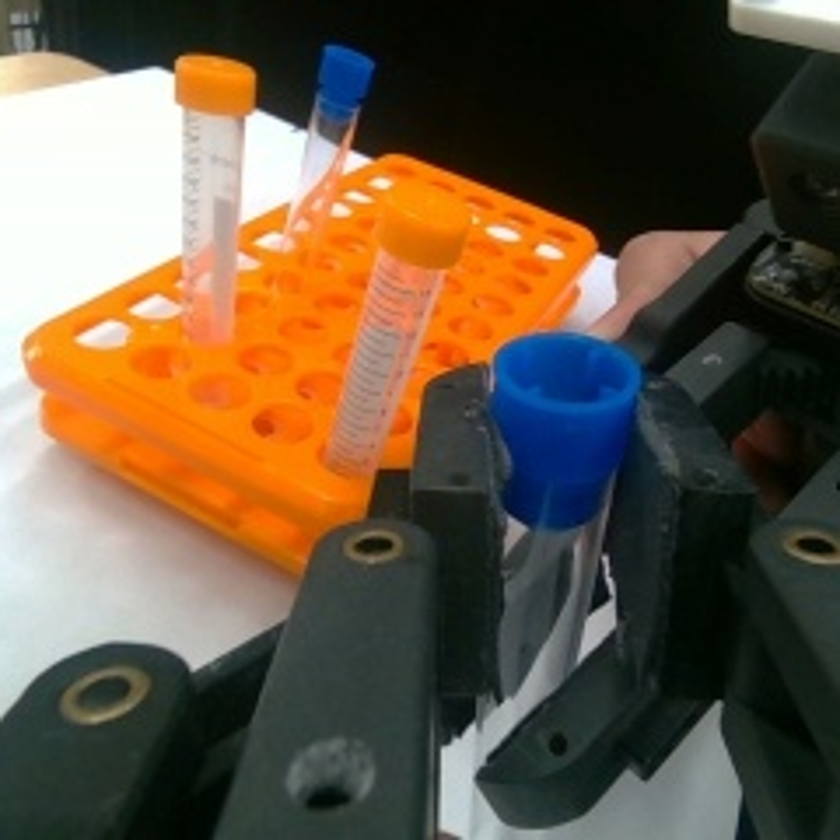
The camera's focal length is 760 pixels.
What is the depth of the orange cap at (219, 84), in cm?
19.7
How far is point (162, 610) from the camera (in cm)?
22.2
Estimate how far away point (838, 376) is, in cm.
13.9
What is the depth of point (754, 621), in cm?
7.0
